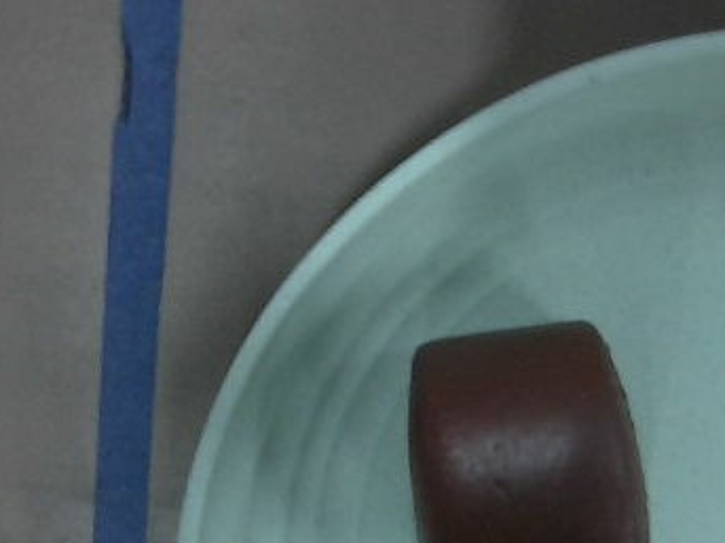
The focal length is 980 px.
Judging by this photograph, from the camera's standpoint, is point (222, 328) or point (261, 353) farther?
point (222, 328)

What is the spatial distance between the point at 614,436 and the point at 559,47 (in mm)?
69

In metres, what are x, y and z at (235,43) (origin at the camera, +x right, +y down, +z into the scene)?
(-0.022, -0.039, 0.172)

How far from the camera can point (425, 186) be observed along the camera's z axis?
15.4 cm

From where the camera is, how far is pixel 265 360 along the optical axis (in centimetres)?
15.8

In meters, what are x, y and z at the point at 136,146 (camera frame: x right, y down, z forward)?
(-0.040, -0.022, 0.176)

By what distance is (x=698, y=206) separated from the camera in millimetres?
172

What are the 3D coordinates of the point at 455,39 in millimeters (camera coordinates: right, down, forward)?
(16, -40, 171)

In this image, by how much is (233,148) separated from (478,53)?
4.6cm

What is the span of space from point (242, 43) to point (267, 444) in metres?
0.070

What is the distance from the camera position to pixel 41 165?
0.177 metres

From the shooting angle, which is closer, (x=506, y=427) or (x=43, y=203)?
(x=506, y=427)

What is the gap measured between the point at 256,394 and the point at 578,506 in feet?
0.180

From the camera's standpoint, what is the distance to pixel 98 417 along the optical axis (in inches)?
7.36

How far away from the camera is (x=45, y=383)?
186mm

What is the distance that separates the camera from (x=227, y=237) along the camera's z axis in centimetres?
17.9

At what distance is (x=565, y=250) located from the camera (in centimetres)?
17.5

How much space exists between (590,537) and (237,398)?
0.060 m

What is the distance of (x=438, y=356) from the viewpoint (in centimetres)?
16.0

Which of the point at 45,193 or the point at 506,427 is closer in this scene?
the point at 506,427
